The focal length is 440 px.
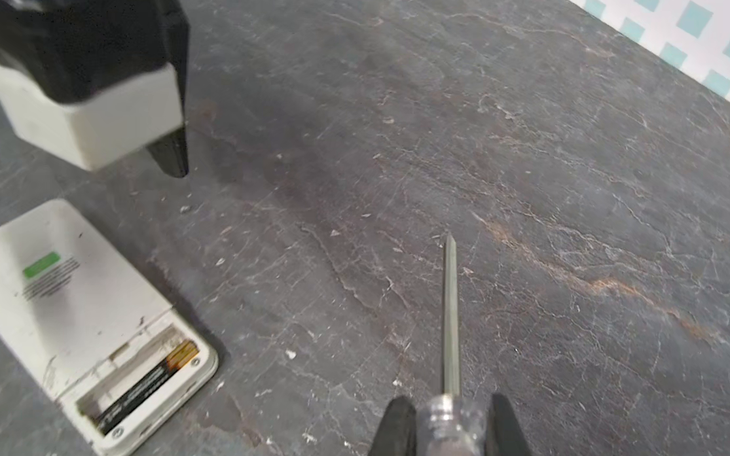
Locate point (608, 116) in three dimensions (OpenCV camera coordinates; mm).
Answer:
(231, -99, 375)

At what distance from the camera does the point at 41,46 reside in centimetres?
10.8

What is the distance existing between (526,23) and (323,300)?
38.2 cm

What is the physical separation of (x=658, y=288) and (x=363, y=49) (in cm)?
31.8

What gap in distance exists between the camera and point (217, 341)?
261 millimetres

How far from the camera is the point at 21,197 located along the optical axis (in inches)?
12.34

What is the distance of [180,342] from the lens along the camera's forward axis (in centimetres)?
24.6

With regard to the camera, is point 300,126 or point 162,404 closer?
point 162,404

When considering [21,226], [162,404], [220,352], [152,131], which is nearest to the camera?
[152,131]

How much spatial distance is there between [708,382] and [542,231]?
0.131 metres

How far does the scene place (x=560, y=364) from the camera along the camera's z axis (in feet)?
0.817

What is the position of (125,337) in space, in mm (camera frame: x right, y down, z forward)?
(-111, 47, 246)

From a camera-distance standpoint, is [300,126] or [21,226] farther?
[300,126]

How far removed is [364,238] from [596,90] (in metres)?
0.285

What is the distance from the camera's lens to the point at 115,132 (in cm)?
13.1

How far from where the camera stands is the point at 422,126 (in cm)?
36.0

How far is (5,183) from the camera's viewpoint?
319mm

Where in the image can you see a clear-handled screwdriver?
(451,320)
